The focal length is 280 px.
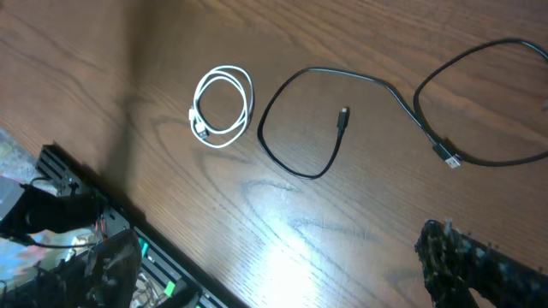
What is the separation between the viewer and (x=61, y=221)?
16.88 inches

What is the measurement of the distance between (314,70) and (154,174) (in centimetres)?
32.7

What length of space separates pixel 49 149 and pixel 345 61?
618 millimetres

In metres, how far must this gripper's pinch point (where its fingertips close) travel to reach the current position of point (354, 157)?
0.294

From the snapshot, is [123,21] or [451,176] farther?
[123,21]

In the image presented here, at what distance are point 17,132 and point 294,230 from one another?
705mm

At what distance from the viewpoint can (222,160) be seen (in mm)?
442

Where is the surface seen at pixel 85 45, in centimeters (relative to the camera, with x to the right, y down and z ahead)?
(-38.2, -22.0, 56.5)

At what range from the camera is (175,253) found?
470 millimetres

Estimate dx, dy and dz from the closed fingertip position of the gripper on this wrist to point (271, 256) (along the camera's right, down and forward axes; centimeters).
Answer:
(0.1, 11.8, 31.5)

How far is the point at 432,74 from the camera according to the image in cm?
33.3

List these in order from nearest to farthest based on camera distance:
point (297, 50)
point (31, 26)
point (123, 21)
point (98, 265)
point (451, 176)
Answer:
point (98, 265) < point (451, 176) < point (297, 50) < point (123, 21) < point (31, 26)

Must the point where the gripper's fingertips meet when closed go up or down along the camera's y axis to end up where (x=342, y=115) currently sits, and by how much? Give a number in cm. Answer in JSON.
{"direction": "up", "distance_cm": 8.5}

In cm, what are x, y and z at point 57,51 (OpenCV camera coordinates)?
(-46.4, -22.0, 59.8)

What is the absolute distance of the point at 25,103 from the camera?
643 mm

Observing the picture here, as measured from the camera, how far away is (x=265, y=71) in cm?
41.5

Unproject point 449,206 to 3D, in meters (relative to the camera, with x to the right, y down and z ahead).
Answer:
(0.211, 0.064, 0.325)

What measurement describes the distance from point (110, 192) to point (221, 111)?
0.290 metres

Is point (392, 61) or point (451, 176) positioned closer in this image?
point (451, 176)

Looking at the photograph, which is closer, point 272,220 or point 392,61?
point 392,61

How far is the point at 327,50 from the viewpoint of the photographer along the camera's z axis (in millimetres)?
381

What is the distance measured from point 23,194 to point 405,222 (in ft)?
1.683

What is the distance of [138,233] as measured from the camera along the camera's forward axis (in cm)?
48.5

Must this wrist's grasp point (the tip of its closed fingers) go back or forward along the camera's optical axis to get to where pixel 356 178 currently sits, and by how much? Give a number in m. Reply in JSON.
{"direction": "forward", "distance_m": 0.271}

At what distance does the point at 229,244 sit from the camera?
43.6 centimetres

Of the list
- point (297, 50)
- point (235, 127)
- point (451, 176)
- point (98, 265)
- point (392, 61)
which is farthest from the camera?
point (235, 127)

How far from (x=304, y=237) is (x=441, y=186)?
0.185 metres
